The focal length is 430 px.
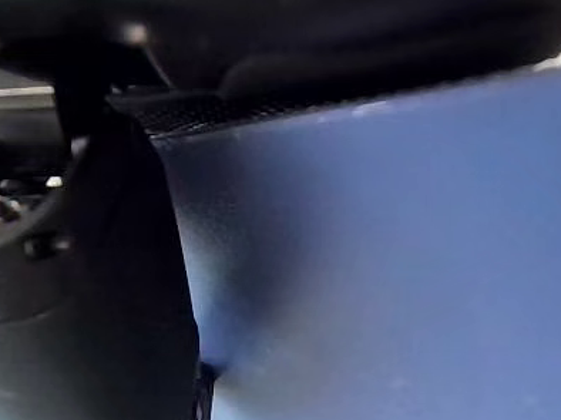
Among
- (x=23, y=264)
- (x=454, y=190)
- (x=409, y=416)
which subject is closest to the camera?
(x=23, y=264)

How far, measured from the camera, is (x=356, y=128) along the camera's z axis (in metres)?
0.066

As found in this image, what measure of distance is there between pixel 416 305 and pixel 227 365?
0.063 meters

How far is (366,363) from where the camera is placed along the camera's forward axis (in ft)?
0.300

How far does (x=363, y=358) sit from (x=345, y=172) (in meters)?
0.042

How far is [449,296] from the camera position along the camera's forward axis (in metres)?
0.075

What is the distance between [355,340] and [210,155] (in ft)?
0.164

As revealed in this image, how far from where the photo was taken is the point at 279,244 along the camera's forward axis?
92 mm

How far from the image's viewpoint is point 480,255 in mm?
70

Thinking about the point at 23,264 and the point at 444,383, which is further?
the point at 444,383

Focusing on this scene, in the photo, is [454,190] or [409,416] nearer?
[454,190]

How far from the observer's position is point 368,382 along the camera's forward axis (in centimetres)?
9.3

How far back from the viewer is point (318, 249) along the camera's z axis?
0.087 meters

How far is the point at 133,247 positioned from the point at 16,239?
0.058ft

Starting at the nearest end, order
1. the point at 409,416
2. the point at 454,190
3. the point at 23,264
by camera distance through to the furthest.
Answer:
1. the point at 23,264
2. the point at 454,190
3. the point at 409,416

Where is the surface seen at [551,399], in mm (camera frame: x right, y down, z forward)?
(45, 31, 73)

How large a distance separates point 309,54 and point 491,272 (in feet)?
0.145

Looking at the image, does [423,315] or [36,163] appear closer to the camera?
[36,163]

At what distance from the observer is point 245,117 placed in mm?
66

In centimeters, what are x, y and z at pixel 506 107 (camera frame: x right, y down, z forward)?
(2.9, -1.3, 5.8)

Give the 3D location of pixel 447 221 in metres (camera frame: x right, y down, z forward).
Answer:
(0.026, 0.002, 0.070)

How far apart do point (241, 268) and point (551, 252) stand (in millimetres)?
61

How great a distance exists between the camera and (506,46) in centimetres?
6.3
